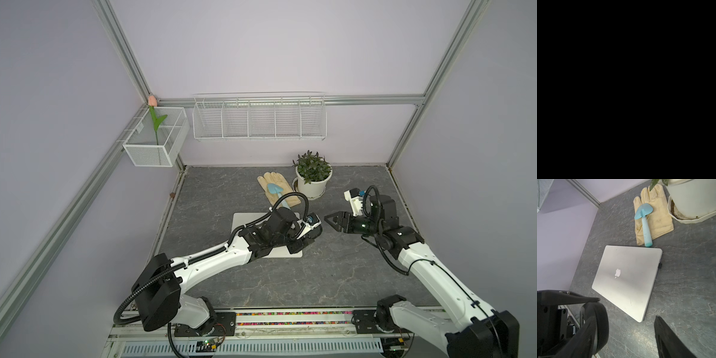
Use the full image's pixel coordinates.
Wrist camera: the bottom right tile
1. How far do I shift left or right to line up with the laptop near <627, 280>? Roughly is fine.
9 mm right
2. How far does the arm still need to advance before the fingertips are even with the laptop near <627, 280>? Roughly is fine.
about 235 mm
